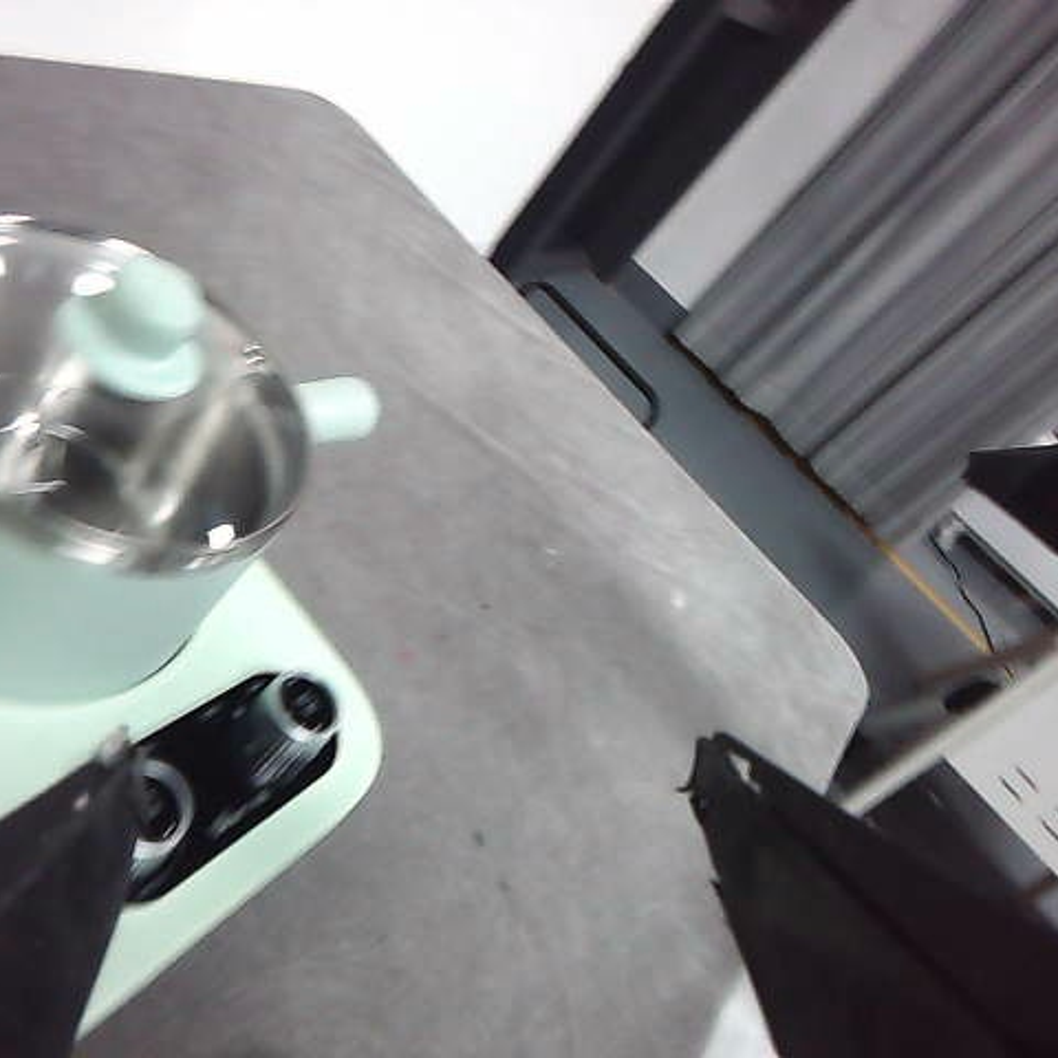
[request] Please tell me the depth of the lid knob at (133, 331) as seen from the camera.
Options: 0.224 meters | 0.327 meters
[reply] 0.327 meters
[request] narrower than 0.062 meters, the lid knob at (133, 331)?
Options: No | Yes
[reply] Yes
